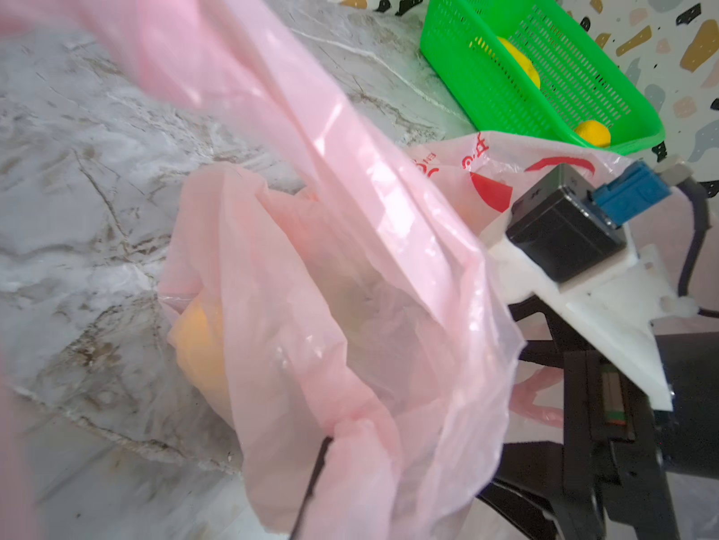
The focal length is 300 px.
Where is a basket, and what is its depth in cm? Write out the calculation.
Pixel: (586, 91)
Edge pixels: (421, 48), (632, 85)
Apparent size = sqrt((632 - 421)^2 + (85 - 48)^2) = 214 px
Actual size: about 32.5 cm
Depth = focal length * actual size / apparent size = 300 * 32.5 / 214 = 45.6 cm
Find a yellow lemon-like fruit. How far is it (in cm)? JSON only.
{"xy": [592, 130], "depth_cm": 45.2}
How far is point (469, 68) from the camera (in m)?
0.43
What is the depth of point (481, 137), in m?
0.18
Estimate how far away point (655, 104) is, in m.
0.53
